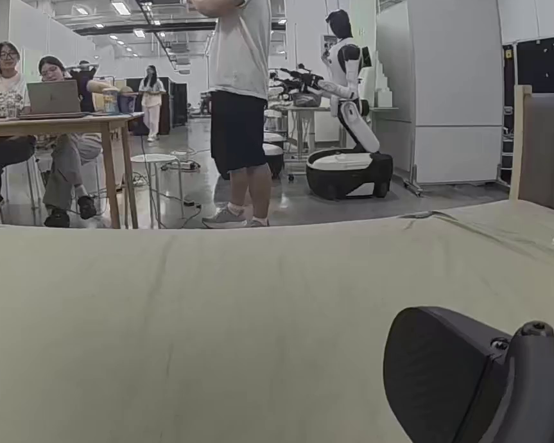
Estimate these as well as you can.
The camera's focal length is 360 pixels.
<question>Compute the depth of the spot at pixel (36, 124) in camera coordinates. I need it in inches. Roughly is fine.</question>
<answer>54 in.</answer>
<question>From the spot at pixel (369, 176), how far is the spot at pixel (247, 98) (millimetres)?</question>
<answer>1435 mm.</answer>
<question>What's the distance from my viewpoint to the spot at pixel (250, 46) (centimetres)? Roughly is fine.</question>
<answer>172 cm.</answer>
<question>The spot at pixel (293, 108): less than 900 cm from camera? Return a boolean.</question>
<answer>True</answer>
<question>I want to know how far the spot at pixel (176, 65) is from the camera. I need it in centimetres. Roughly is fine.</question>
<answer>755 cm.</answer>
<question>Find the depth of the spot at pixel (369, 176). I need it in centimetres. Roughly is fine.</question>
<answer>290 cm.</answer>
